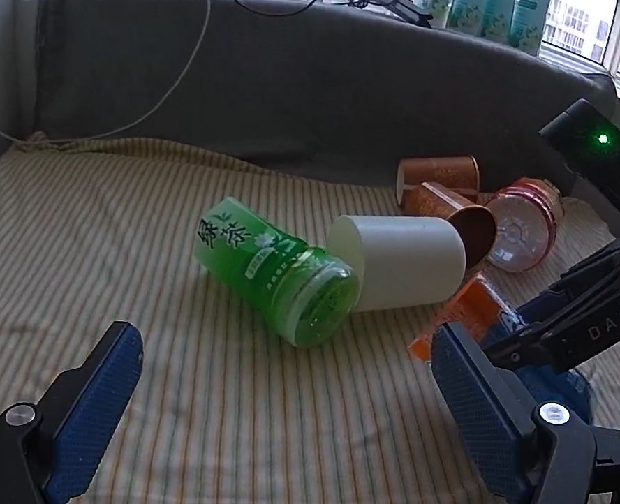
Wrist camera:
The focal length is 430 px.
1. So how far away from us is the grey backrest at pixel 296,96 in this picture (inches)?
~19.5 inches
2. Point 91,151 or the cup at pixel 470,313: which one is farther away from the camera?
point 91,151
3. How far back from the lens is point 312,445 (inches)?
~9.1 inches
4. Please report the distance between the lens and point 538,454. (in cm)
~7.0 centimeters
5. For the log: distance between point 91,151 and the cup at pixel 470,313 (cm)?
~46.3 centimeters
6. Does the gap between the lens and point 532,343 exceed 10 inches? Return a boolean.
false
